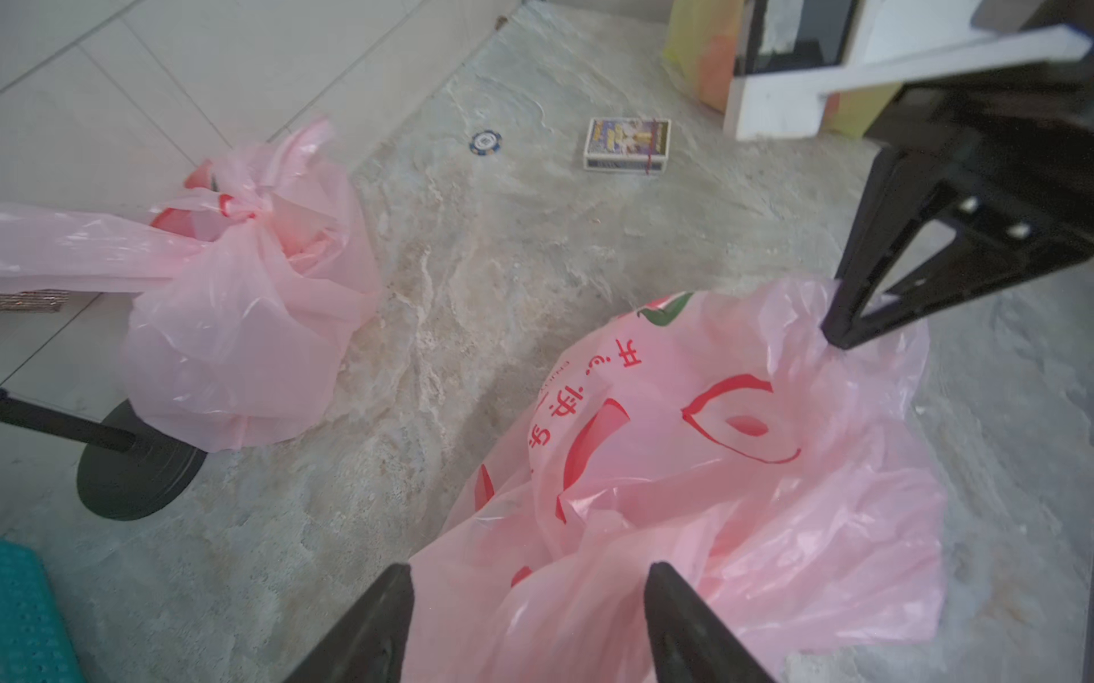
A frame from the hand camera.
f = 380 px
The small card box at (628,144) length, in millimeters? Approximately 89 mm
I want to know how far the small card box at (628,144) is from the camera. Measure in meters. Approximately 0.420 m
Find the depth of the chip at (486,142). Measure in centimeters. Approximately 46.1 cm
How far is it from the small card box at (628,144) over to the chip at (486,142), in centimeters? Approximately 16.8 cm
